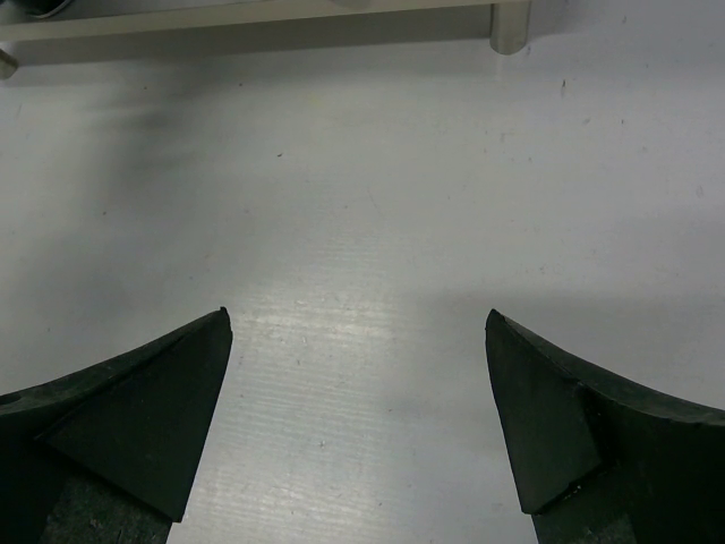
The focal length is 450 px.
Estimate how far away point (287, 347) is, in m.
0.276
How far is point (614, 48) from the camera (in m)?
0.280
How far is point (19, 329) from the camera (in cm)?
33.0
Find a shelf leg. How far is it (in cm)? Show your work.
Pixel: (510, 28)
Edge pixels: (491, 26), (526, 28)
Size in the image = √((526 - 491)² + (28 - 26)²) = 35 px
Physical size ≈ 2.2 cm
Depth = focal length · physical size / size in the image = 450 · 2.2 / 35 = 28.3 cm
